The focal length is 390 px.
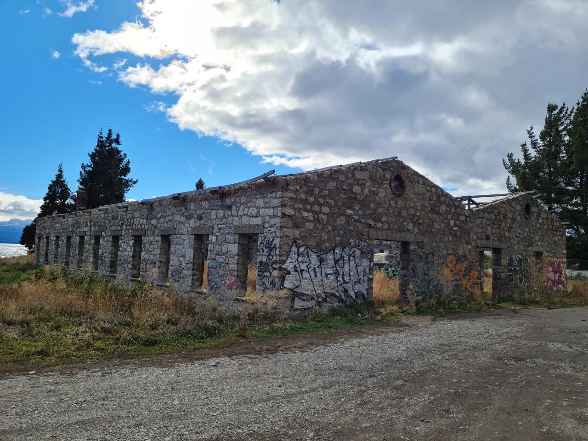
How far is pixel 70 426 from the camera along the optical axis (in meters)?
3.23

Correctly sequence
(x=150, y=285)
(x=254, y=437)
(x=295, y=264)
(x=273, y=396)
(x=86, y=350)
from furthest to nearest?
(x=150, y=285), (x=295, y=264), (x=86, y=350), (x=273, y=396), (x=254, y=437)

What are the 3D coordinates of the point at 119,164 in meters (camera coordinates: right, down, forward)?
(-14.36, -4.64, 32.31)

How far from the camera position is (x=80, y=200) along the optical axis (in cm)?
2275

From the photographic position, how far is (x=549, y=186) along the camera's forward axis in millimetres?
24500

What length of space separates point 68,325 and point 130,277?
6799 mm

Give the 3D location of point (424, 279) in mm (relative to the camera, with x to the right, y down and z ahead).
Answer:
(3743, 1710, 11273)

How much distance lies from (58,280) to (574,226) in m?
27.2

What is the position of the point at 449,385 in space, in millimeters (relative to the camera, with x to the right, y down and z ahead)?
(1767, 1877, 4457)

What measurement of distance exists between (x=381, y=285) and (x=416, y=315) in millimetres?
2300

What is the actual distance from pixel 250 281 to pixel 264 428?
36.8 feet

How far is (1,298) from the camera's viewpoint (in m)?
8.17

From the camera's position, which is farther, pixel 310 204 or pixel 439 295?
pixel 439 295

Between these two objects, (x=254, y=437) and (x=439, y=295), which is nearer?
(x=254, y=437)

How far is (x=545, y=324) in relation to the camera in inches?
361

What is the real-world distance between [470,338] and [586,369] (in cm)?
204

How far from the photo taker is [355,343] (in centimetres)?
665

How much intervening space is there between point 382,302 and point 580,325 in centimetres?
464

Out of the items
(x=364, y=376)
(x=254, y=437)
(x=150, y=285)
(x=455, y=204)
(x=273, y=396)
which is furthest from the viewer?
(x=455, y=204)

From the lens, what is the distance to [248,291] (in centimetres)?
1118

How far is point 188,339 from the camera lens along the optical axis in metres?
6.66

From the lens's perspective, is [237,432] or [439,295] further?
[439,295]

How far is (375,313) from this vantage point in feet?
31.4
